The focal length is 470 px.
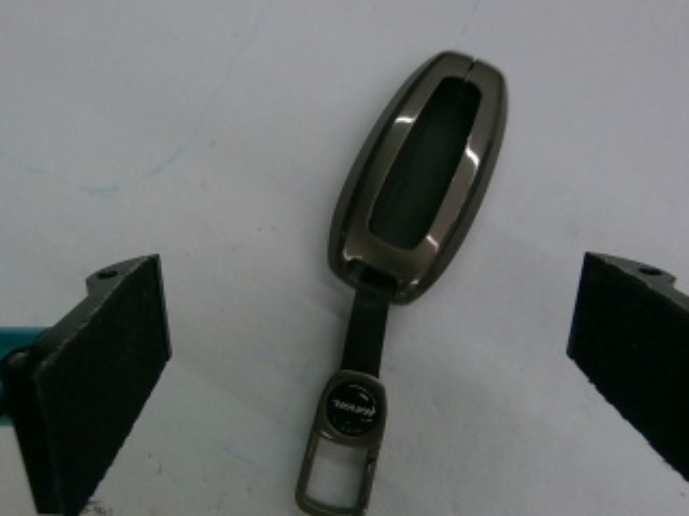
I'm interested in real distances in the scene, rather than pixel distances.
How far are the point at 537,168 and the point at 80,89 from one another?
0.541 ft

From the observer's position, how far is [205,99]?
0.17 meters

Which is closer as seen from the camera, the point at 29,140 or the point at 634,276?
the point at 634,276

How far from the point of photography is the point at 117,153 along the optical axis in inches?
6.26

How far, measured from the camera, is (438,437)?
14.3 centimetres

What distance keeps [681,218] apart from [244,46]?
0.16 m

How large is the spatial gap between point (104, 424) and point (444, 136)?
0.399 ft

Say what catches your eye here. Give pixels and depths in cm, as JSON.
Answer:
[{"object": "key fob", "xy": [418, 179], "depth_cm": 14.4}]

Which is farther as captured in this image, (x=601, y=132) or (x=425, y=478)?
(x=601, y=132)

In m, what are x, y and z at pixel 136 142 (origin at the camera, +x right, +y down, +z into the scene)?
(-0.073, -0.041, 0.160)

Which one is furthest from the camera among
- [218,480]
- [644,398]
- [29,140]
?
[29,140]

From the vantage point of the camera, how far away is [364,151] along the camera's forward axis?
150 millimetres

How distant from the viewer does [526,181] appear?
163 millimetres

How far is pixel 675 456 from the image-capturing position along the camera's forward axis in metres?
0.08

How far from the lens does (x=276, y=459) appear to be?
5.47 inches

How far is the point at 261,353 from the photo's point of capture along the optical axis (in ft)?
0.48

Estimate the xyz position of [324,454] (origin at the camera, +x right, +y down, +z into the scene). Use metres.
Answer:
(-0.006, 0.059, 0.140)

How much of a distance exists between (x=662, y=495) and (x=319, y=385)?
4.14 inches
